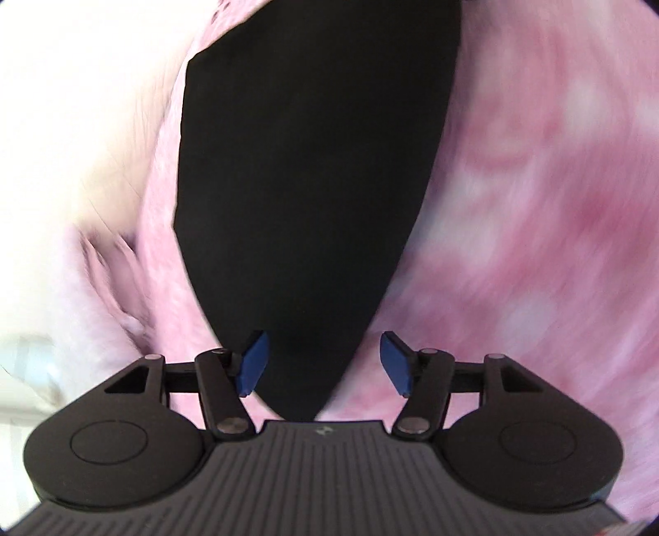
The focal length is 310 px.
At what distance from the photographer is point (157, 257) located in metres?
0.590

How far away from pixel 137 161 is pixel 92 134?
18.4cm

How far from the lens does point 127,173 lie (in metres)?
0.748

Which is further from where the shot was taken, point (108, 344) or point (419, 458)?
point (108, 344)

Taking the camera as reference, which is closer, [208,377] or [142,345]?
[208,377]

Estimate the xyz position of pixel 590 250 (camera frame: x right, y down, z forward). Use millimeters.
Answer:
(99, -7, 83)

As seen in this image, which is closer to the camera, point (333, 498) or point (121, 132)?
point (333, 498)

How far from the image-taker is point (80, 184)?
27.00 inches

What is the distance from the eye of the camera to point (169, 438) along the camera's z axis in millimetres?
51

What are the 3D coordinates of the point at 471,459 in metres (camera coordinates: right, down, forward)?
(0.028, 0.037, 0.046)

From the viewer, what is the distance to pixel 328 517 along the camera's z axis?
3.7cm

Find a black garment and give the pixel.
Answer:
[305, 186]

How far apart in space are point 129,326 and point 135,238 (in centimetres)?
39.5

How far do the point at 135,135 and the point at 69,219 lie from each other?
0.354m

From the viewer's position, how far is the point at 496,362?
0.285ft

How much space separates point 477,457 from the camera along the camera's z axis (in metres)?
0.046

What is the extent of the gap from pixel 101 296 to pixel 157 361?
686mm

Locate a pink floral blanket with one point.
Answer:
(536, 186)

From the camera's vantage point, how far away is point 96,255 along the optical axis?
0.684 meters
